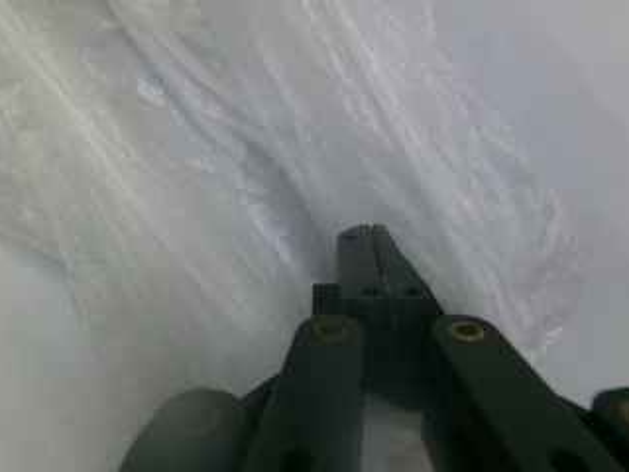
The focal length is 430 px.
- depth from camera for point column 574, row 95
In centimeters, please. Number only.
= 12.8
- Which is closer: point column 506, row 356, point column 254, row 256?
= point column 506, row 356
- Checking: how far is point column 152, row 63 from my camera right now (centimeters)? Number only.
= 11.3
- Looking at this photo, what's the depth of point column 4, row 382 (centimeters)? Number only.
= 10.7
